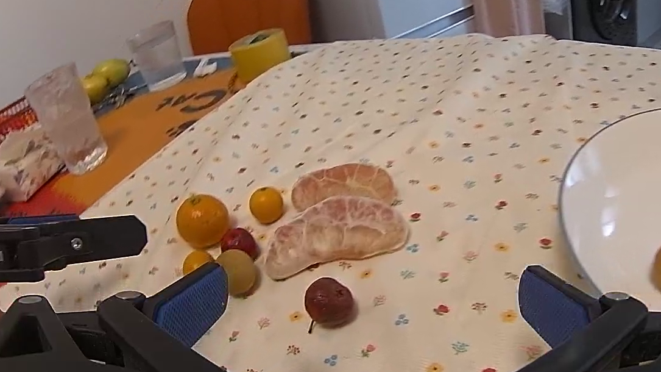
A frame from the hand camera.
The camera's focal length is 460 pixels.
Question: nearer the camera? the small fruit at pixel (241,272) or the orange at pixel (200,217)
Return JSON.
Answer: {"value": "small fruit"}

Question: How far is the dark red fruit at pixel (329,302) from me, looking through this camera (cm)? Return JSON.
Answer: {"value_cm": 22.0}

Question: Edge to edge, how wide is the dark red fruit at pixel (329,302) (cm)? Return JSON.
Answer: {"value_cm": 2.7}

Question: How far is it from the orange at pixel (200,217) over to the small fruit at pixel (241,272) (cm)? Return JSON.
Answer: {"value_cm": 6.4}

